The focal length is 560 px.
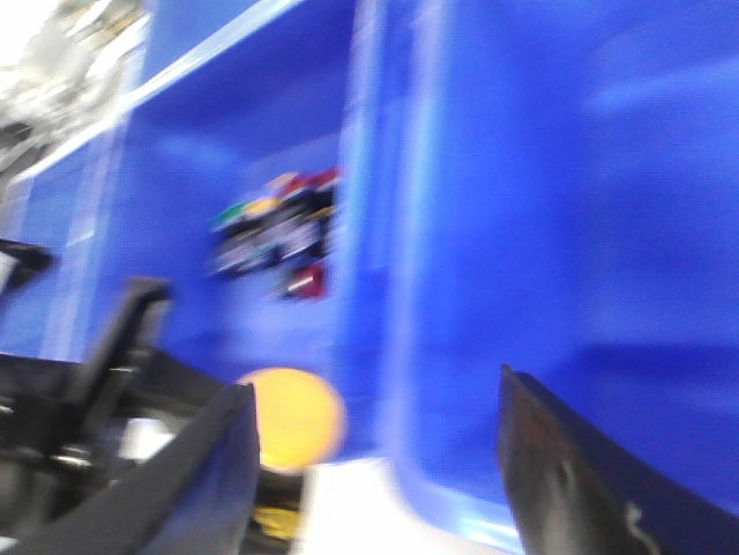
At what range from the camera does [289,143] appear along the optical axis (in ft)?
2.065

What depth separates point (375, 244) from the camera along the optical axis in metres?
0.293

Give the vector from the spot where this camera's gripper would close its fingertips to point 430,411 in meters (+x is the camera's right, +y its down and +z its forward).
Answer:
(0.022, 0.027, 0.113)

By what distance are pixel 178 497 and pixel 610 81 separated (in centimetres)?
37.3

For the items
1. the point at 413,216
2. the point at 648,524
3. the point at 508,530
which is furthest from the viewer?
the point at 413,216

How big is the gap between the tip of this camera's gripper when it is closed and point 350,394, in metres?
0.166

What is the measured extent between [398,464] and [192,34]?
621 millimetres

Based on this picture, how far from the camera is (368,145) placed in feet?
0.983

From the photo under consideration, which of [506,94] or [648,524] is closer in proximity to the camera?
[648,524]

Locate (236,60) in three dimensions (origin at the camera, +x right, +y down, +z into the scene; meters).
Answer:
(-0.117, -0.173, 0.481)

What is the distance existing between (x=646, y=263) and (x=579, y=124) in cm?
9.3

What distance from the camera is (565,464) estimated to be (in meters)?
0.089

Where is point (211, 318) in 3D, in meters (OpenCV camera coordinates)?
(-0.191, 0.062, 0.667)

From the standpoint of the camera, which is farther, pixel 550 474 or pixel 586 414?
pixel 586 414

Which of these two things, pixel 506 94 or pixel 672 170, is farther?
pixel 672 170

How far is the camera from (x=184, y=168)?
2.205 ft

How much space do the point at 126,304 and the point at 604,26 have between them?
1.103 feet

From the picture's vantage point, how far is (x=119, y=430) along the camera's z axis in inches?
8.41

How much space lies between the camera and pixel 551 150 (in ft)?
1.064

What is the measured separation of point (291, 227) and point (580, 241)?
0.300 metres

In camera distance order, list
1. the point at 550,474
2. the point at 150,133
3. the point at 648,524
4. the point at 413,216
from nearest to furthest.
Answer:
the point at 648,524 → the point at 550,474 → the point at 413,216 → the point at 150,133

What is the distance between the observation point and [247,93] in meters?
0.535

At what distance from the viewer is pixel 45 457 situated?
0.644ft

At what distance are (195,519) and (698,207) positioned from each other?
32.3 centimetres

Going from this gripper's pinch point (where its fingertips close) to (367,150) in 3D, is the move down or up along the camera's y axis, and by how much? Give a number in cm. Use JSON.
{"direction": "up", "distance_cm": 9.2}

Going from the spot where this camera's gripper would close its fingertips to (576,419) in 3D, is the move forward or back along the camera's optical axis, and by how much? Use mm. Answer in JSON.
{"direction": "back", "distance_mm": 24}

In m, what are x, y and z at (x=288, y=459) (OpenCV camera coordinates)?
(-0.027, 0.062, 0.181)
